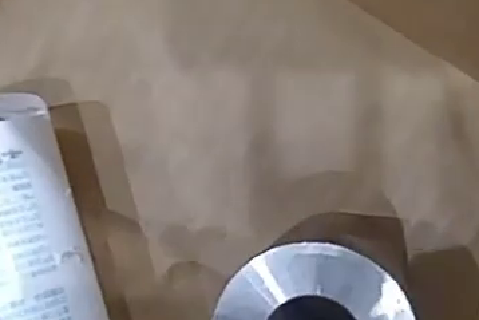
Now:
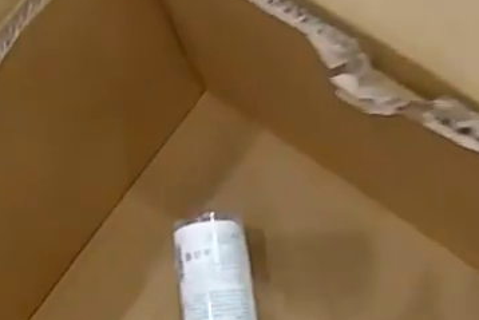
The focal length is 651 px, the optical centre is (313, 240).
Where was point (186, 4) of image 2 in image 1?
out of view
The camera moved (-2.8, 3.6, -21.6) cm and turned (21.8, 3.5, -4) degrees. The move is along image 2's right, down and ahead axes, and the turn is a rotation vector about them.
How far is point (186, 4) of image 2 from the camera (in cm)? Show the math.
In image 1: out of view, so can't triangulate
Depth by eye ≈ 29.0 cm
